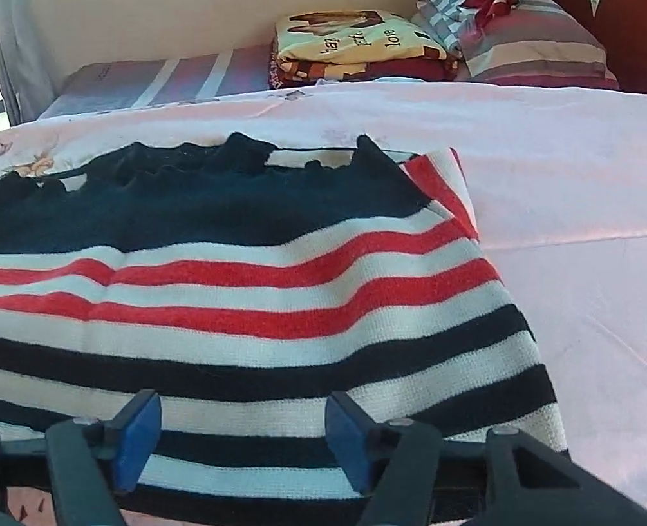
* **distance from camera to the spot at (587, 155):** 0.388 m
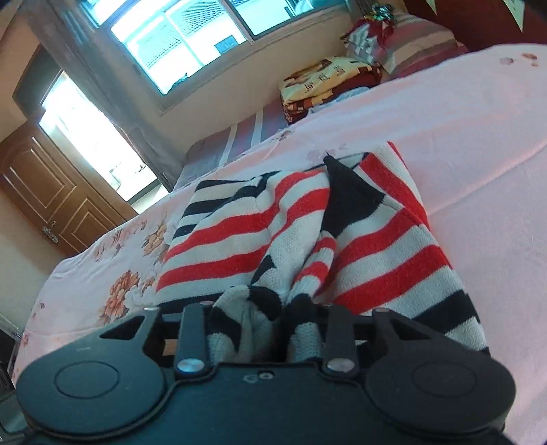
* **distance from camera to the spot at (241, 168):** 0.396 m
